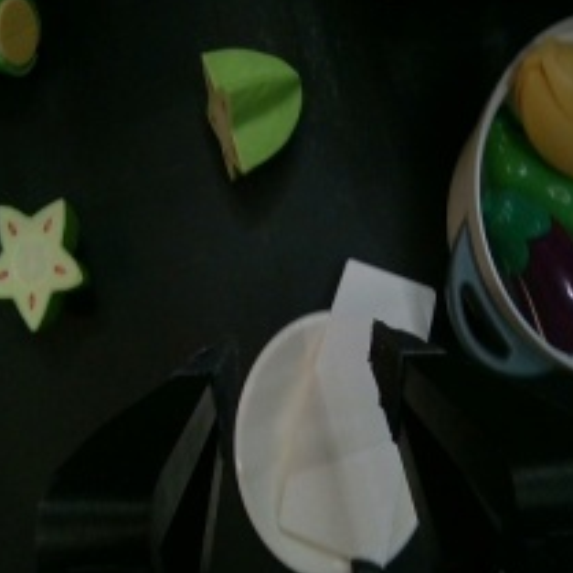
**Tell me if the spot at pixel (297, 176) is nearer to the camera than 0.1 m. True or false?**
False.

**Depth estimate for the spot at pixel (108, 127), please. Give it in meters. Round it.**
I'd estimate 0.26 m.

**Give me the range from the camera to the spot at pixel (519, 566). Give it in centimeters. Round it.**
Somewhere near 7 cm.

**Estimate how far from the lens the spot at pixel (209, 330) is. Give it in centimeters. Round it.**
Depth: 24 cm.

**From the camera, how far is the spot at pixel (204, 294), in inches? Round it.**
Estimated at 10 in.

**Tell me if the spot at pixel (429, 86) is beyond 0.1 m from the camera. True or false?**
True.

